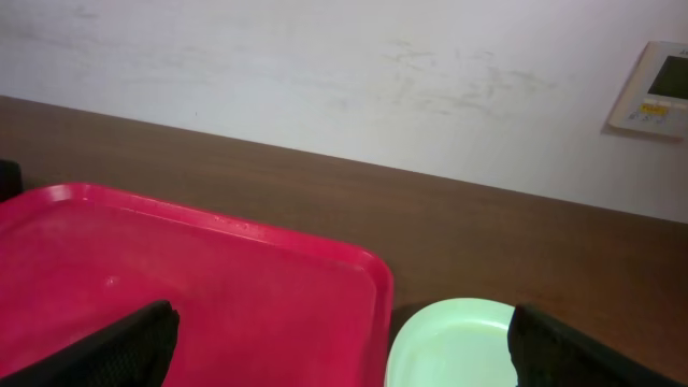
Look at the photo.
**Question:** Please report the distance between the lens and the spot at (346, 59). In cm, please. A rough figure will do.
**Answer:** 55

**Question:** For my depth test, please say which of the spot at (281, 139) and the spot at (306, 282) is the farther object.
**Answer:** spot at (281, 139)

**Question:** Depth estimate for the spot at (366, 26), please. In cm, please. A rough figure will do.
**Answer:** 53

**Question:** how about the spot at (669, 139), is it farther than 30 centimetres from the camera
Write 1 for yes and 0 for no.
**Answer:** 1

